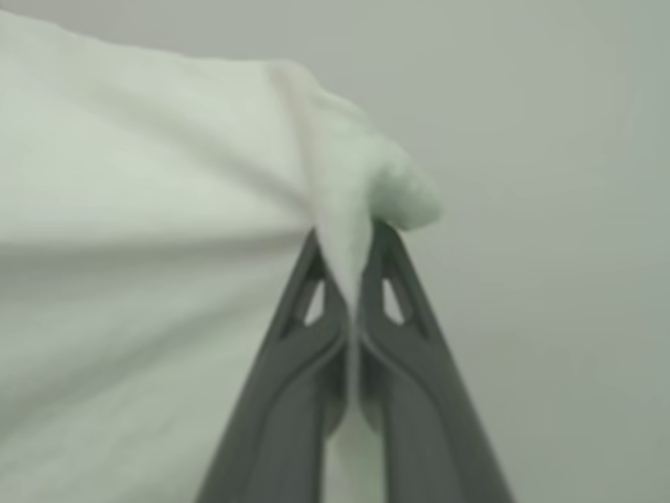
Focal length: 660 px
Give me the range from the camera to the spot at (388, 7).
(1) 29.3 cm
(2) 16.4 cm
(1)

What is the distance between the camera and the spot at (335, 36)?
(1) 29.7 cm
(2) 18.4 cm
(1)

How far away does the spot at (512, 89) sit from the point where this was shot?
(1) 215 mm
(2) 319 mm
(2)

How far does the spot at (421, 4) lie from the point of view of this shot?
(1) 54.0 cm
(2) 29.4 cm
(2)

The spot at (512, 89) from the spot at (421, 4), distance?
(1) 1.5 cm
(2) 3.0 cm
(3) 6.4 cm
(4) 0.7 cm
(3)

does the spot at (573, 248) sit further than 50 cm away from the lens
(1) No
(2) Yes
(1)

